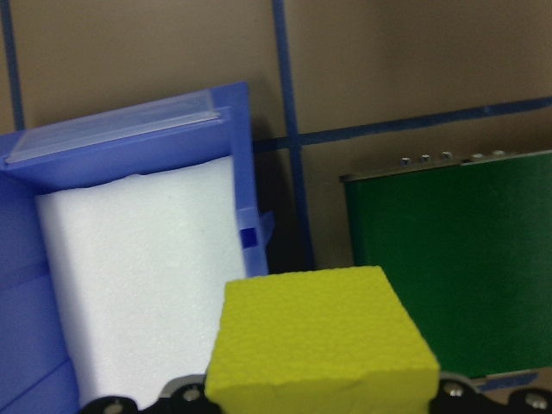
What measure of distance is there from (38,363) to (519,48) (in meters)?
0.456

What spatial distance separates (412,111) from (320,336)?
0.273 metres

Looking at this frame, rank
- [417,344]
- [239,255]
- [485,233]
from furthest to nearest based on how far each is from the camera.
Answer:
[239,255], [485,233], [417,344]

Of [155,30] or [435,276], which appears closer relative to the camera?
[435,276]

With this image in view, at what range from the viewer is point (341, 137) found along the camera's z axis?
1.129ft

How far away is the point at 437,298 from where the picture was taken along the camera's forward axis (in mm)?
278

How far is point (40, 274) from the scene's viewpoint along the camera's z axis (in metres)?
0.312

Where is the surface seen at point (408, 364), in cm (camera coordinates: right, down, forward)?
(3.4, 4.1, 10.5)

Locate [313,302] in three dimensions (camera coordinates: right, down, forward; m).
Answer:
(0.011, 0.032, 0.134)

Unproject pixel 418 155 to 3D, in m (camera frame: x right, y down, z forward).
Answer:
(0.120, -0.044, 0.342)

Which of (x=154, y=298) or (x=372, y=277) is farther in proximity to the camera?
(x=154, y=298)

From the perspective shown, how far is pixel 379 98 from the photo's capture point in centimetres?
34.1

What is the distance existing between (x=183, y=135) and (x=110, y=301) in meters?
0.146

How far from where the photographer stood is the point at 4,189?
0.288m

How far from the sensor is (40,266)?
312 mm

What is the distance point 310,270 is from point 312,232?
0.110 ft

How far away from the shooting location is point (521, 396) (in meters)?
0.103

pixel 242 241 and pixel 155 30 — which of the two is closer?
pixel 242 241

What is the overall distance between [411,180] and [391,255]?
5.4cm

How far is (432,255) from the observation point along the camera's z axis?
277 mm

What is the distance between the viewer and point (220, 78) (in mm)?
346

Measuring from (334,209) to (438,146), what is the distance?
0.104 meters

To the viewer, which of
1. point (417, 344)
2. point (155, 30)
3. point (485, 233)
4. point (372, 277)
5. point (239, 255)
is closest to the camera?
point (417, 344)
